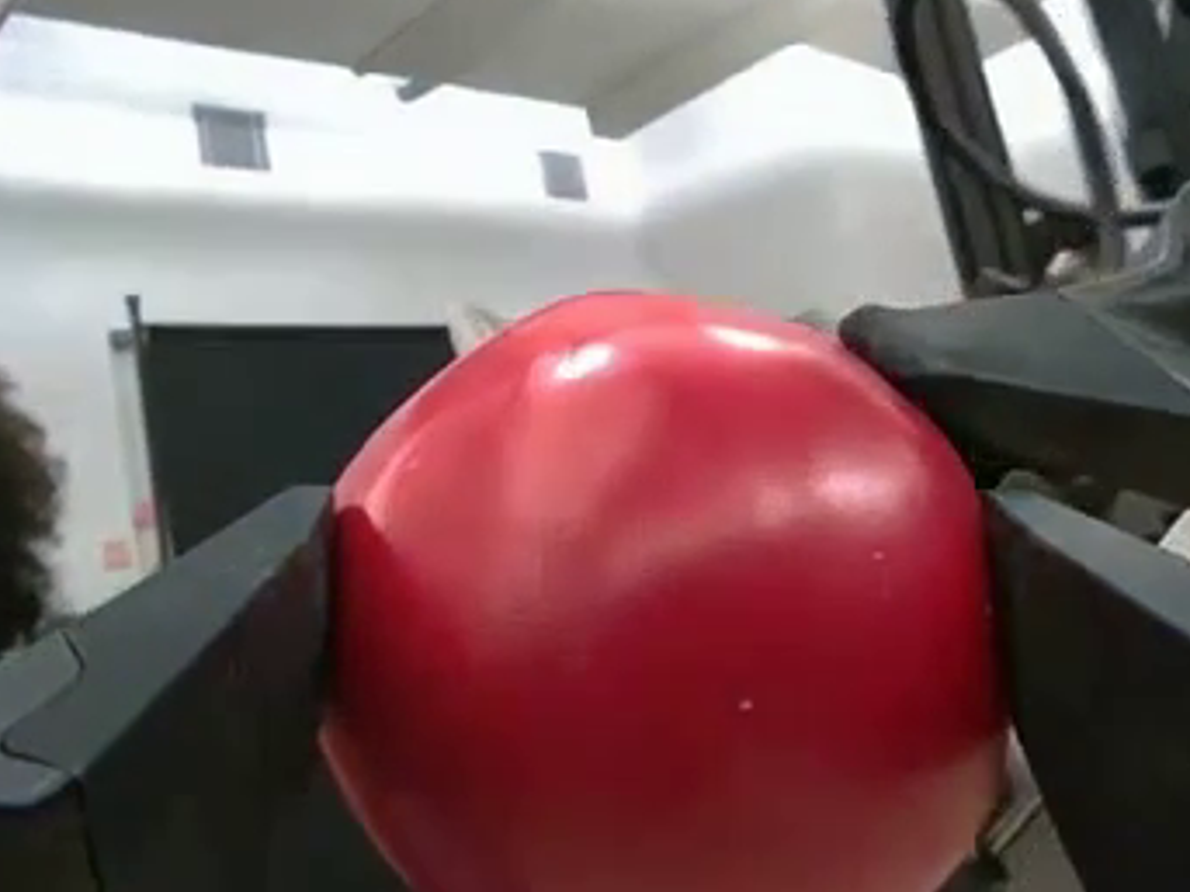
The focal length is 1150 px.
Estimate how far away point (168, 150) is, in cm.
363.5
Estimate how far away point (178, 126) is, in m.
3.680
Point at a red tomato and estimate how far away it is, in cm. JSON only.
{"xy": [667, 716], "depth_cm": 9.0}
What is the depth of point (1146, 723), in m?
0.082
